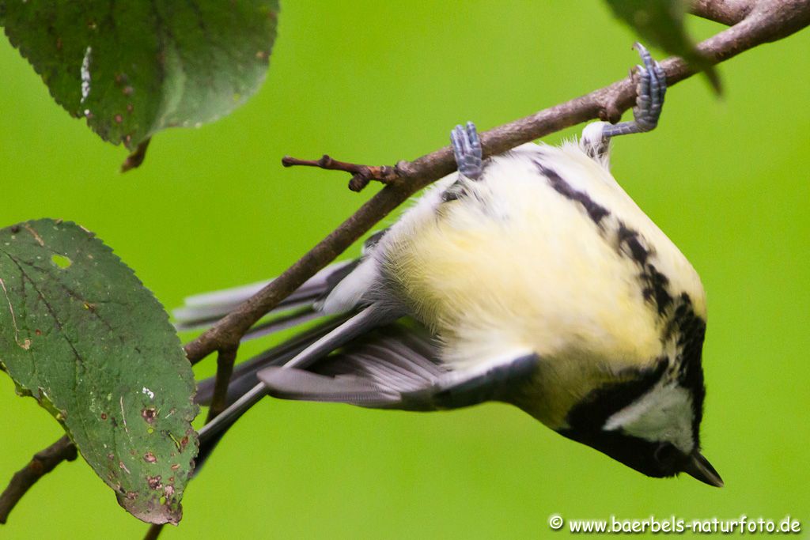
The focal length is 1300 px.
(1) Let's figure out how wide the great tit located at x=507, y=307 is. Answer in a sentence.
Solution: Side to side, the width of the great tit located at x=507, y=307 is about 2.6 in.
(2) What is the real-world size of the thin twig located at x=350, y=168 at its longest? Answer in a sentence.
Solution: Tip to tip, the thin twig located at x=350, y=168 measures about 0.9 in.
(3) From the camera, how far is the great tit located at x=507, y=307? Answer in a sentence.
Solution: Relative to the camera, the great tit located at x=507, y=307 sits at a depth of 11.5 in.
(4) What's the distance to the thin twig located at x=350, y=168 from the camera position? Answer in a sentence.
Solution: From the viewpoint of this photo, the thin twig located at x=350, y=168 is 10.0 in away.
